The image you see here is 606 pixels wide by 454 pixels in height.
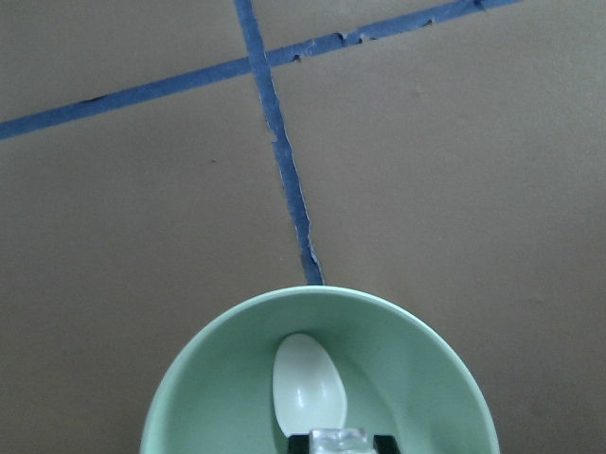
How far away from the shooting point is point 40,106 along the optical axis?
0.25 m

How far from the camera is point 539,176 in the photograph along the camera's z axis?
23.1cm

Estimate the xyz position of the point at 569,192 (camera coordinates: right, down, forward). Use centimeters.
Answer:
(13.9, -1.7, 22.9)

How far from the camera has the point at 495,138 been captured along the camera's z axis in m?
0.23

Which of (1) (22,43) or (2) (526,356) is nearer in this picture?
(2) (526,356)

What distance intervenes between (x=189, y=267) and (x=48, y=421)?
4.19 inches

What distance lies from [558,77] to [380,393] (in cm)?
19.3

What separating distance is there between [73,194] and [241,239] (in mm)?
97

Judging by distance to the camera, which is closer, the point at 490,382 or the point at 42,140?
the point at 490,382

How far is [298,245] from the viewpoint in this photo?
231 mm

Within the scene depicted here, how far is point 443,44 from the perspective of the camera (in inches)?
9.53

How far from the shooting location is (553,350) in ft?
0.72

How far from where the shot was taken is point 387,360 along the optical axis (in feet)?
0.66

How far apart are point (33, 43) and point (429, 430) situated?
0.29 meters

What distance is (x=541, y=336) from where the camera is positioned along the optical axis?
22.0cm

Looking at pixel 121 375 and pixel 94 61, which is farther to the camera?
pixel 94 61

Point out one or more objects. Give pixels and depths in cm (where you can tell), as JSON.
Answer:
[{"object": "bowl", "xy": [417, 369], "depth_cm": 18.9}, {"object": "clear ice cube", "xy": [340, 439]}, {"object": "spoon", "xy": [309, 382], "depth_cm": 21.0}]

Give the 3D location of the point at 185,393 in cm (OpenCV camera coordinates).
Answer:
(-4.9, 7.0, 18.1)
